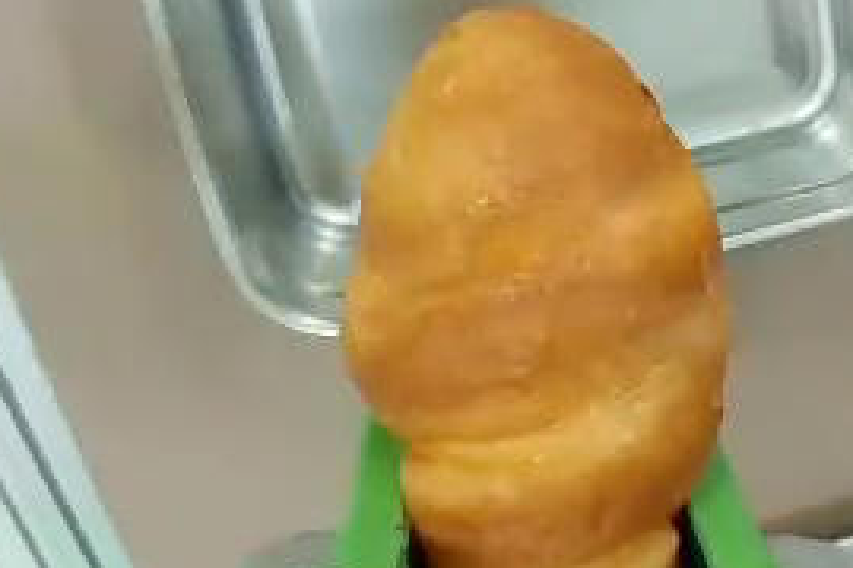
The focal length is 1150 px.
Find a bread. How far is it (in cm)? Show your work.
Pixel: (534, 312)
Edge pixels: (400, 434), (714, 437)
Size in pixels = sqrt((714 - 400)^2 + (437 - 434)^2) = 314 px
Real size: about 3.3 cm
Distance from the camera = focal length * real size / size in pixels = 1150 * 3.3 / 314 = 12.1 cm
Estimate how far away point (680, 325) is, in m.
0.115
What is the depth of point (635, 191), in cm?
11.3
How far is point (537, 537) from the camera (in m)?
0.110
